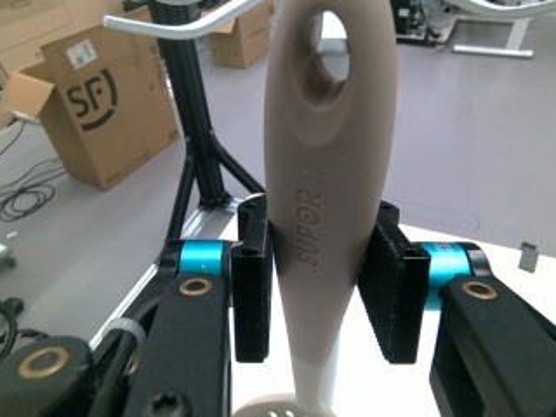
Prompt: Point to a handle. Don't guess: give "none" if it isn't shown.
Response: <327, 174>

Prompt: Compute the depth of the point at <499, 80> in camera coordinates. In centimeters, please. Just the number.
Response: 229.3

